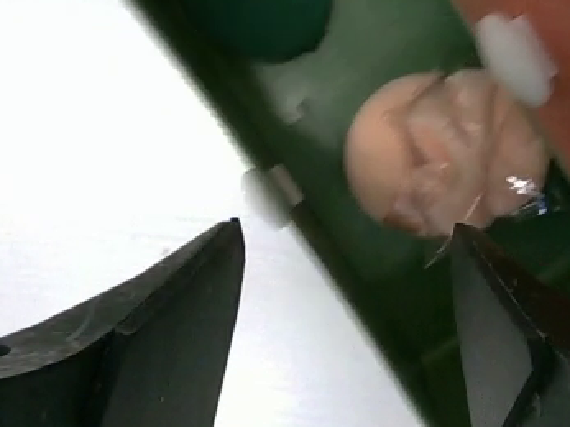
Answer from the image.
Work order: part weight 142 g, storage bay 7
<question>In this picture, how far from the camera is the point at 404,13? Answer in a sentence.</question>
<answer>The distance between the lens and the point at 404,13 is 9.3 in.</answer>
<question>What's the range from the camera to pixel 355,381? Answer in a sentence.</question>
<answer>Pixel 355,381 lies at roughly 13.2 in from the camera.</answer>
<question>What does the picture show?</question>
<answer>A blurry close-up shows dark gripper fingers over a white surface and a green container holding a round, pinkish-beige item that looks wrapped in clear plastic.</answer>
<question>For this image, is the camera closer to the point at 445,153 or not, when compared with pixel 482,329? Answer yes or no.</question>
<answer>No</answer>
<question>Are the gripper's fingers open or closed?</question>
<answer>The gripper's fingers are open.</answer>
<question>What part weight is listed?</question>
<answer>The listed part weight is 142 g.</answer>
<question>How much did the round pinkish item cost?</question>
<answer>I can't tell its price from the photo.</answer>
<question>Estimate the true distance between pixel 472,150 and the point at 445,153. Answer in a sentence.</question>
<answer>Pixel 472,150 and the point at 445,153 are 0.3 in apart.</answer>
